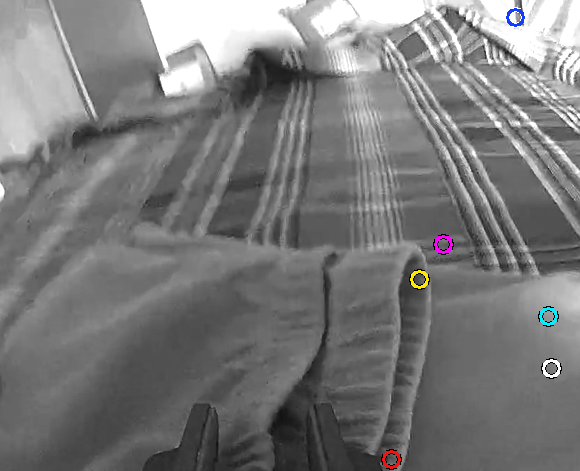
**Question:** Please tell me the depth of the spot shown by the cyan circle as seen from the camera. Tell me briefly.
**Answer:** Approximately 0.153m.

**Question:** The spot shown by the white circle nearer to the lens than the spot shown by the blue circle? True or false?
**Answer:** true

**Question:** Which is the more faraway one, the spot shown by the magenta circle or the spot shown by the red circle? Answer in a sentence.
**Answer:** I'd go with the spot shown by the magenta circle.

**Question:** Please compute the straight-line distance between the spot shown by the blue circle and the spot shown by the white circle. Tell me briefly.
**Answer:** Roughly 1.877m.

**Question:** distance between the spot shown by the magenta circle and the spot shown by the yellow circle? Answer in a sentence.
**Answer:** I'd say 0.080m.

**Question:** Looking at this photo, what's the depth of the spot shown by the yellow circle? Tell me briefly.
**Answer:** Somewhere near 0.163m.

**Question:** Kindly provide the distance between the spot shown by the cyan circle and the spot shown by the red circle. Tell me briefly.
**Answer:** Close to 0.088m.

